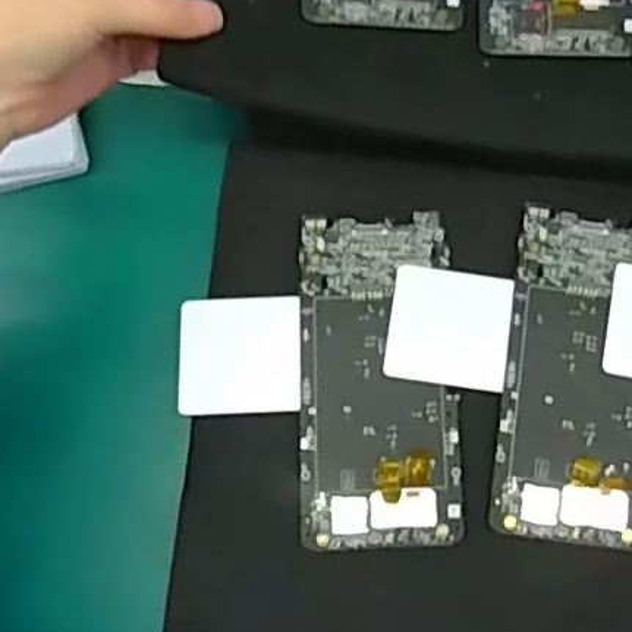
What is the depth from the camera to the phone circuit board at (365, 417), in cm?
38.5
